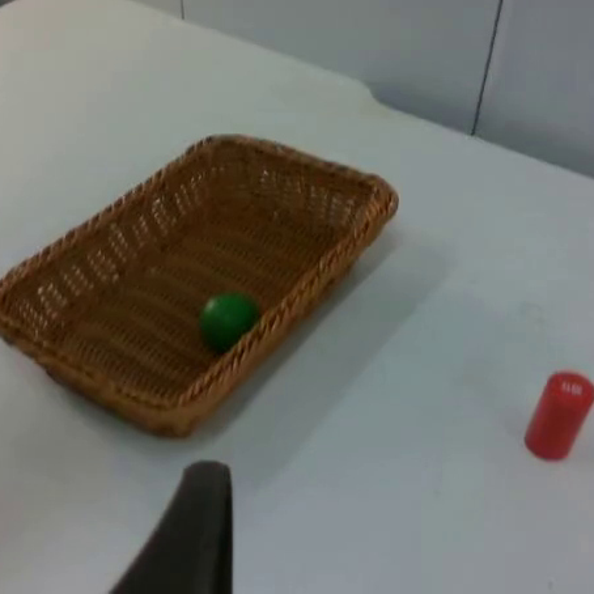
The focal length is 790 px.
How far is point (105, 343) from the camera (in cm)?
60.5
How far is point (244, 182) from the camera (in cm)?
72.6
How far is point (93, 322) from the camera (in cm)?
62.2
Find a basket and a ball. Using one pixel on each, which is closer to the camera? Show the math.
Basket: pixel (298, 162), depth ≈ 68.4 cm
Ball: pixel (229, 318), depth ≈ 56.8 cm
Compare the depths: 56.8 < 68.4
Closer: ball
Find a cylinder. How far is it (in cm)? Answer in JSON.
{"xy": [560, 415], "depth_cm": 49.6}
